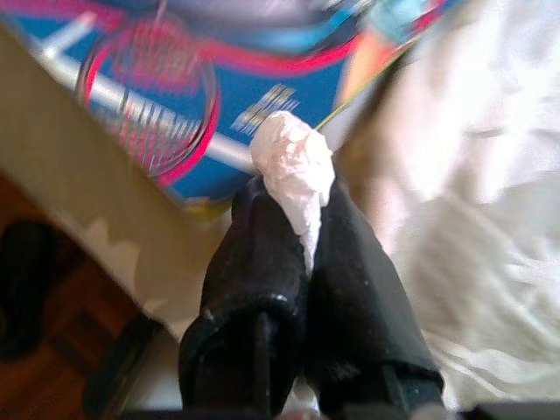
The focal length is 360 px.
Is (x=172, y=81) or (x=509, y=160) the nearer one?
(x=172, y=81)

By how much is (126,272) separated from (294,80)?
4.00 inches

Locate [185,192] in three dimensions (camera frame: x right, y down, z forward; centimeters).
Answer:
(-2.5, -0.4, 9.7)

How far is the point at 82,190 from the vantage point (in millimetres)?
127

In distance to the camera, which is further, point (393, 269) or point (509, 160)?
point (509, 160)

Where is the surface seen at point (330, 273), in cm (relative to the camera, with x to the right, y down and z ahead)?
(0.9, 1.1, 5.7)

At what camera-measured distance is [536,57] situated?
0.117 metres

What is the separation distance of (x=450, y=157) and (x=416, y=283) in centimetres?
4.4

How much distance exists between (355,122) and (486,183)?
4.8 centimetres

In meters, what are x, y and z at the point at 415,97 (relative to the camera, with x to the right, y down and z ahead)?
(0.043, -0.034, 0.109)

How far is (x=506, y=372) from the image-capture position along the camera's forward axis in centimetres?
12.6

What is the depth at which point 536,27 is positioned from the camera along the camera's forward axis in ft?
0.382

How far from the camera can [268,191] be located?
7.5 cm

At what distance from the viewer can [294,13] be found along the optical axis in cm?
9.7

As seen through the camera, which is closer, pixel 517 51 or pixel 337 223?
pixel 337 223

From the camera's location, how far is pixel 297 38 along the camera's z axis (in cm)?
9.8

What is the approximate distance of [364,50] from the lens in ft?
0.331

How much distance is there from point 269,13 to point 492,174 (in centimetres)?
8.7

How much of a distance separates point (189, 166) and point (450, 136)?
0.266ft

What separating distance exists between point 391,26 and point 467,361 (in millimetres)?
115

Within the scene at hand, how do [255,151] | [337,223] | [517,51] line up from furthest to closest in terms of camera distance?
1. [517,51]
2. [255,151]
3. [337,223]

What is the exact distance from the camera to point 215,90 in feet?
0.312

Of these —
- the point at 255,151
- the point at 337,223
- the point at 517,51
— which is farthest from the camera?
the point at 517,51
